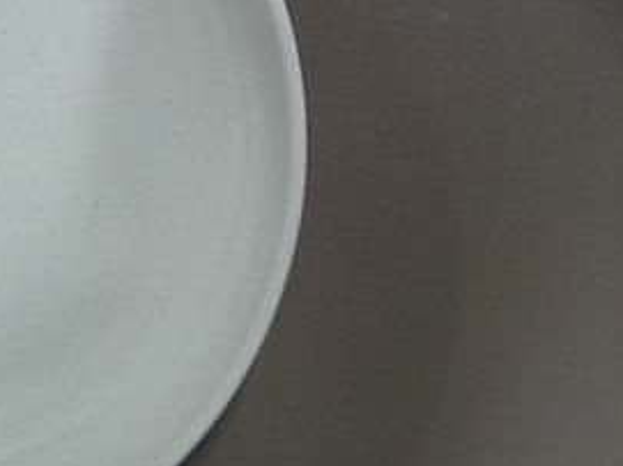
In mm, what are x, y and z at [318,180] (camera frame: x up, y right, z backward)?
(13, 2, -251)

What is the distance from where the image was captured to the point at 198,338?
251 millimetres

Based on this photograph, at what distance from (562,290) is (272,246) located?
6.7cm

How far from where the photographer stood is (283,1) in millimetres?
246

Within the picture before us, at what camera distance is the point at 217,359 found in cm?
25.1

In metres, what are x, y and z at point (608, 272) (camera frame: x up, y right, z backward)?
(-0.009, 0.068, -0.246)

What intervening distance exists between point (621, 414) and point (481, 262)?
0.154 ft

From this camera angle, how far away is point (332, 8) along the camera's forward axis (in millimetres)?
245

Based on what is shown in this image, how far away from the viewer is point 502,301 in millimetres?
249

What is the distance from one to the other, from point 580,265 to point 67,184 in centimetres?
12.2

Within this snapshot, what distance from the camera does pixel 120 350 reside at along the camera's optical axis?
0.255 meters

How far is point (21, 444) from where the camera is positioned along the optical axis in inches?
10.17

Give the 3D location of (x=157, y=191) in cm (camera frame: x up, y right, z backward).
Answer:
(1.0, -3.7, -25.1)

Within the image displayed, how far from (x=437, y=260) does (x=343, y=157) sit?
3.3 centimetres

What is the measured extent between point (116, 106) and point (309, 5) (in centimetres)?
5.2

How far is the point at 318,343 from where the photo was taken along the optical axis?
0.255 metres

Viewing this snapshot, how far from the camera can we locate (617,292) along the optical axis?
9.72 inches

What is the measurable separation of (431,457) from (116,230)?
0.092 meters
